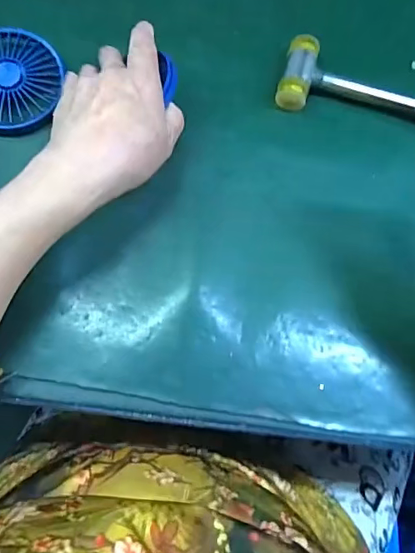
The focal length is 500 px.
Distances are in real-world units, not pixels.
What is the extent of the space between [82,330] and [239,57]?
0.848ft

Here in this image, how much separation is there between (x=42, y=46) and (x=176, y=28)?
0.114 m

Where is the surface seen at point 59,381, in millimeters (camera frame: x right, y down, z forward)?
(-100, 69, 333)

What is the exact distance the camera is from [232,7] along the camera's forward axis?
43.1 centimetres

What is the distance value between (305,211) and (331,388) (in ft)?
0.426

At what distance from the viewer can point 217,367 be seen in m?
0.346

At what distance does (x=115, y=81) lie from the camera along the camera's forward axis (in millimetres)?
307

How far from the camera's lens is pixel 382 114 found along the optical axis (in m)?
0.390

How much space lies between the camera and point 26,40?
14.82 inches

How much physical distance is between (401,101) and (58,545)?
378mm

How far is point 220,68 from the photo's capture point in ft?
1.333

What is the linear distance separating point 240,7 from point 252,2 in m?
0.013

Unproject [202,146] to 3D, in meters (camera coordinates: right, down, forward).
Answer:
(-0.005, -0.102, 0.382)

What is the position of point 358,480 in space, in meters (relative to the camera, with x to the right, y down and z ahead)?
(0.145, 0.196, 0.517)

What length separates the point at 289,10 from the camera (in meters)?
0.436

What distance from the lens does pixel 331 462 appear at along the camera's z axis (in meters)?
0.534

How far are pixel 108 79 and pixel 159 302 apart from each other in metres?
0.155

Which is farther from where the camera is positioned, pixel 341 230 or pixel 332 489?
pixel 332 489

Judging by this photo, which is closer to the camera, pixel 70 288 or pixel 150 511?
pixel 150 511

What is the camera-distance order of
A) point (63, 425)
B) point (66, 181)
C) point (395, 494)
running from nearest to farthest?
point (66, 181) < point (63, 425) < point (395, 494)

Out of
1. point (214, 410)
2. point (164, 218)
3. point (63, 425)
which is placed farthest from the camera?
point (63, 425)

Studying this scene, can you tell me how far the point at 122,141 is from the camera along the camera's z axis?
292mm

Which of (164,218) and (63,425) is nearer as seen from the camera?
(164,218)
